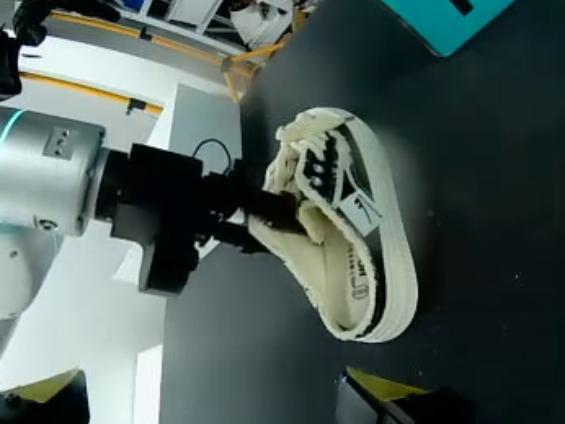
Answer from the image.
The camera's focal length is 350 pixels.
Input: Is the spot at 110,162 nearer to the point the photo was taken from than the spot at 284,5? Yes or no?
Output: yes
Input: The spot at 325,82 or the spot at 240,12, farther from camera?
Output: spot at 240,12
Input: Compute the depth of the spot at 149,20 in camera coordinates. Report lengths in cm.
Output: 202.4
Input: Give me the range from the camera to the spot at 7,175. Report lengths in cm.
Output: 18.4
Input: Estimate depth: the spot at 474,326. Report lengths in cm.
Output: 21.0
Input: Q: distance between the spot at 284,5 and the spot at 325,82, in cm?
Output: 198.2
